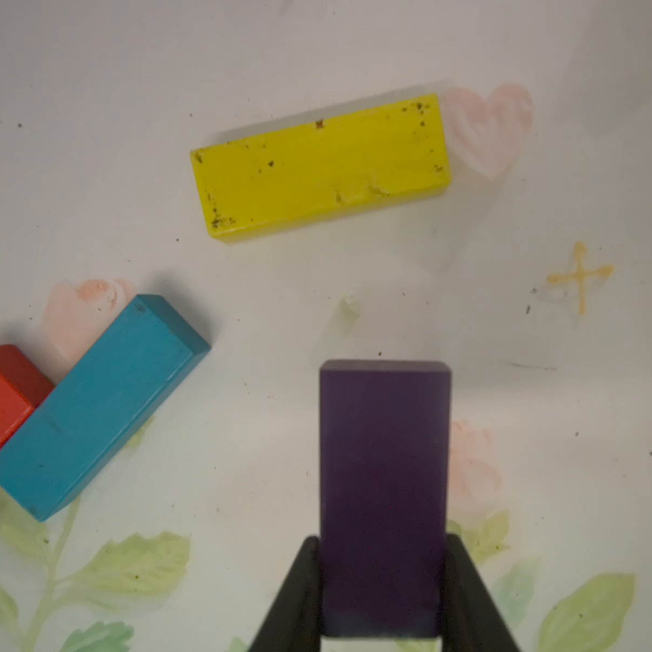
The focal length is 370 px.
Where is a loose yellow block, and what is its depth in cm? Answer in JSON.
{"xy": [322, 165], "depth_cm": 12.8}
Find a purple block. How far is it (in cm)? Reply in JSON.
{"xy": [386, 492], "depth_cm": 8.2}
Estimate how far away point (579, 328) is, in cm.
14.9
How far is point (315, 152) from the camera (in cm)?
12.8
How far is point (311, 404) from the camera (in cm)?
15.2
